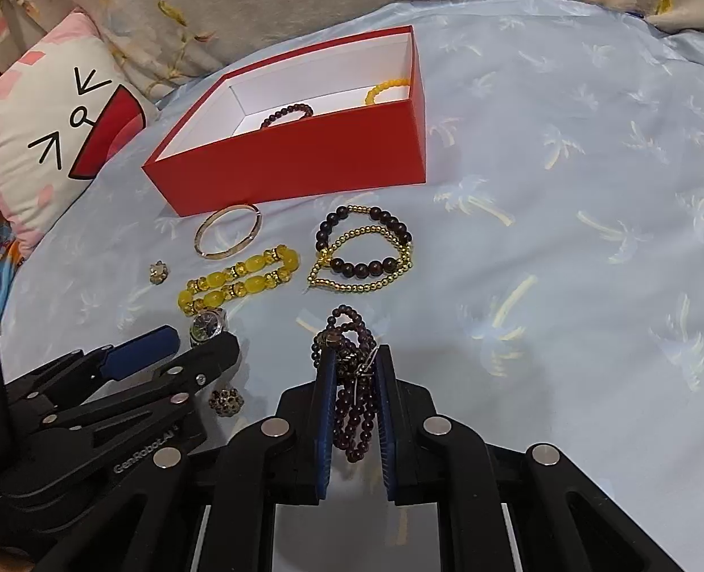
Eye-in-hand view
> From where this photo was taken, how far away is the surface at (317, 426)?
I'd estimate 0.077 m.
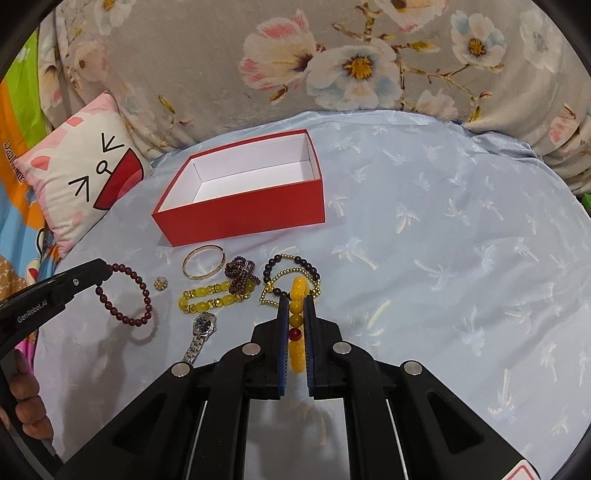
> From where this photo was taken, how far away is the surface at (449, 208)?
I'd estimate 0.276 m.
